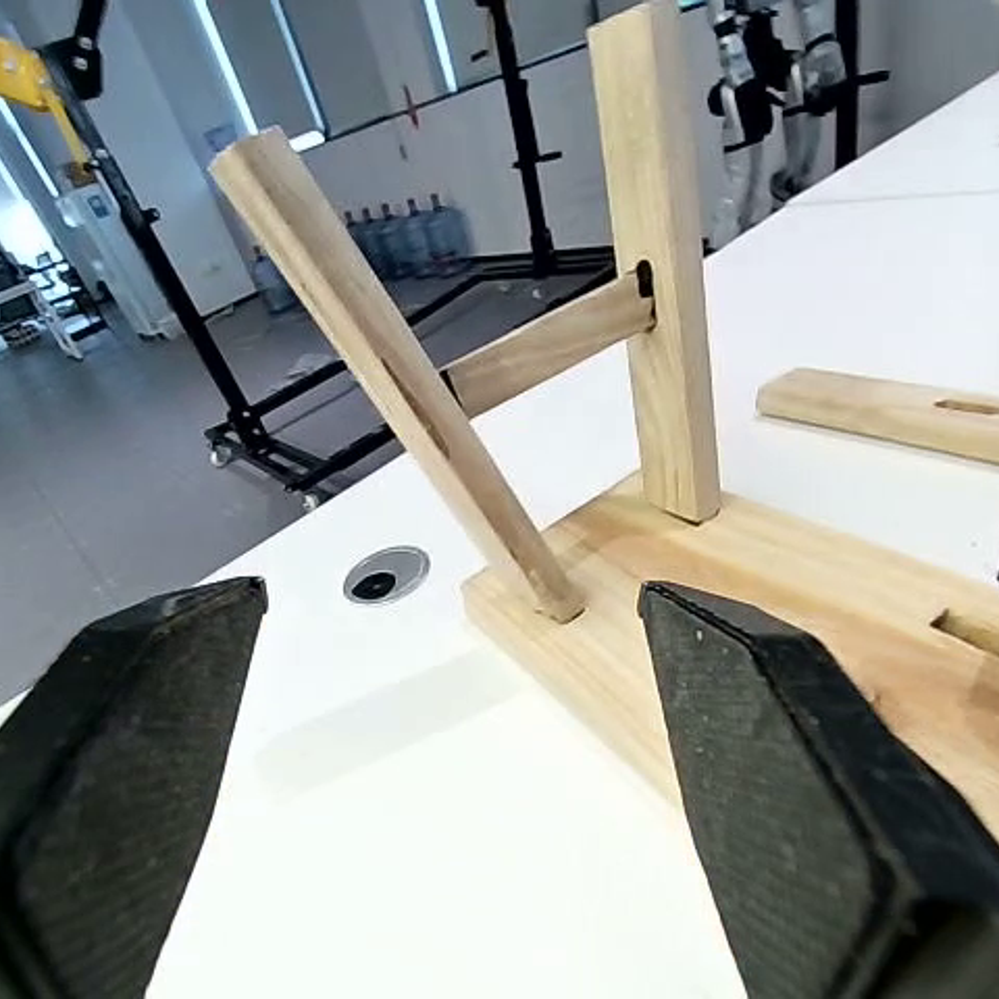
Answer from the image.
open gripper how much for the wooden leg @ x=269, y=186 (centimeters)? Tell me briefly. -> Maybe 2.8 cm.
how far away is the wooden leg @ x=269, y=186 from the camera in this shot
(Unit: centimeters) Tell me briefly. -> About 21.0 cm.
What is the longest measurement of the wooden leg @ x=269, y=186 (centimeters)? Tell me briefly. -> About 22.5 cm.
